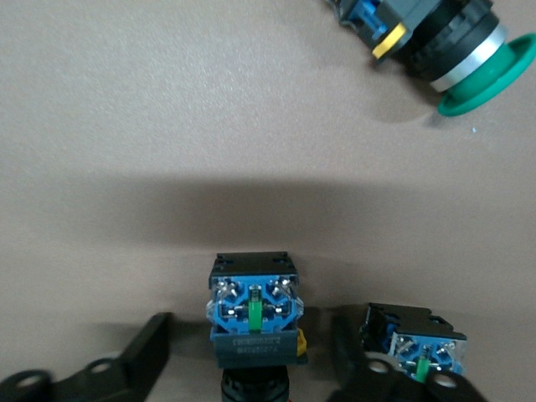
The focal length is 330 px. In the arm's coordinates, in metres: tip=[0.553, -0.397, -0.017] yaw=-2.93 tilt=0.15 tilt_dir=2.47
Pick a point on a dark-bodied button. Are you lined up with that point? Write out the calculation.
Dark-bodied button: pixel (251, 314)
Going straight down, the gripper lands at: (250, 327)
Gap right in the picture ~ 0.000 m
Gap up in the picture ~ 0.029 m
Picture right, in the arm's axes = (cos(yaw), sin(yaw)) = (cos(-2.93), sin(-2.93)) = (-0.978, -0.210)
Picture up, in the arm's axes = (-sin(yaw), cos(yaw)) = (0.210, -0.978)
Move = gap right * picture right + gap up * picture up = 0.000 * (-0.978, -0.210) + 0.029 * (0.210, -0.978) = (0.006, -0.028) m
Goal = tip + move = (0.553, -0.397) + (0.006, -0.028) = (0.559, -0.425) m
Distance to move = sqrt(0.006**2 + (-0.028)**2) = 0.029 m
Lined up (within 0.02 m)? 0.029 >= 0.02, so no
